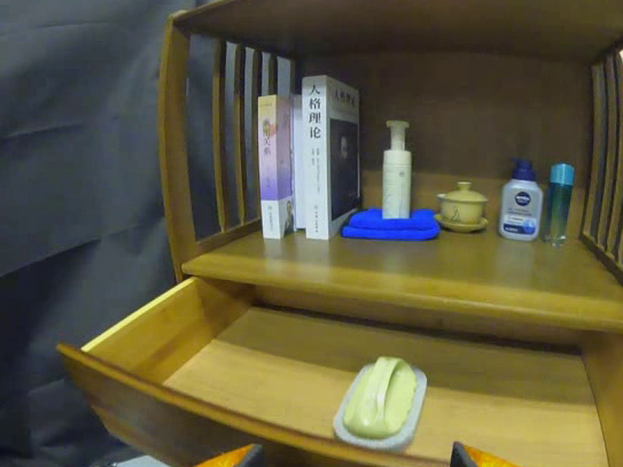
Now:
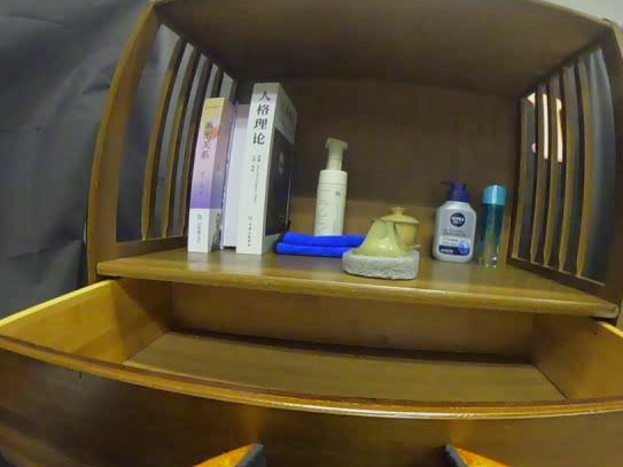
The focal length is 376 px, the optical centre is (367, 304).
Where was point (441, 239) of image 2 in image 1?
[505, 218]
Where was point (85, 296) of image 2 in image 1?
[170, 299]
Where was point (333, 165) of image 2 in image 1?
[396, 146]
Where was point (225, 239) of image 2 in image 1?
[297, 222]
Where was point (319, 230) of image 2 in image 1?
[386, 209]
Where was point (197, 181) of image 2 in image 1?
[264, 175]
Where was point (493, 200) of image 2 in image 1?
[561, 179]
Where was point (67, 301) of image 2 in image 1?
[154, 307]
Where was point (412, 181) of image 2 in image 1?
[483, 153]
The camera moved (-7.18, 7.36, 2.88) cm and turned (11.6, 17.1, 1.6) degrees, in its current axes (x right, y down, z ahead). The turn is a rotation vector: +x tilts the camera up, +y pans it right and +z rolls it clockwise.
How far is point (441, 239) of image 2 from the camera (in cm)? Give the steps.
Match in image 1: (505, 218)
Lens distortion: too large to triangulate
Depth by eye ~ 55.1 cm
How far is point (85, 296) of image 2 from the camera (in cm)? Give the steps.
Match in image 1: (170, 299)
Lens distortion: too large to triangulate
Depth by eye ~ 26.8 cm
